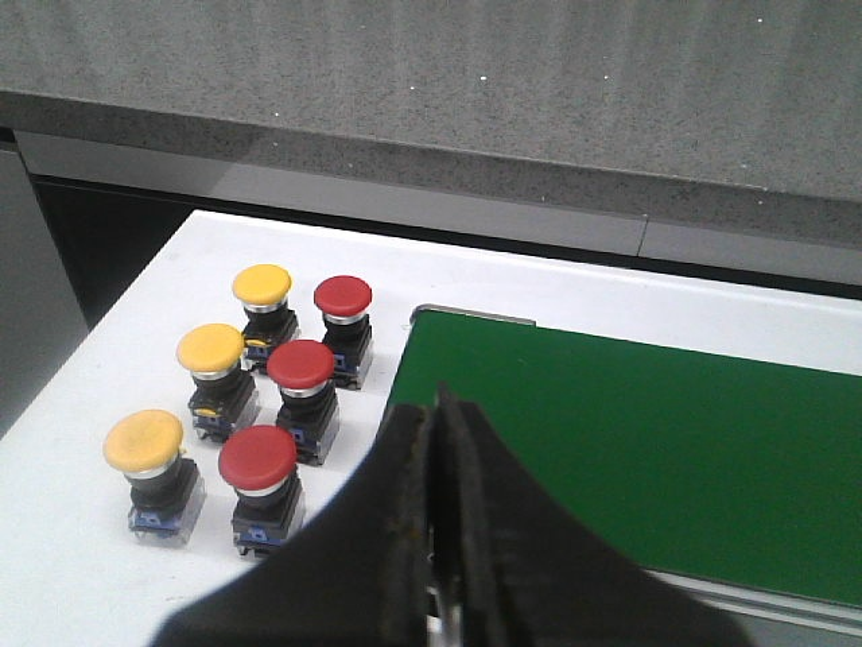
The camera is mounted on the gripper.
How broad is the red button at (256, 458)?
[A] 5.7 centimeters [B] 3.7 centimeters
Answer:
B
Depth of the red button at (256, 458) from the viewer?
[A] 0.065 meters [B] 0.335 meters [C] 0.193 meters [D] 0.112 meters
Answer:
B
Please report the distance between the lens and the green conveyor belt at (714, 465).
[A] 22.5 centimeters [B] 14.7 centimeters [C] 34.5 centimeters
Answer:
C
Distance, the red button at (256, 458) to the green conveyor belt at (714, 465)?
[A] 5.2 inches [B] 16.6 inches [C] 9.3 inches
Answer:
C
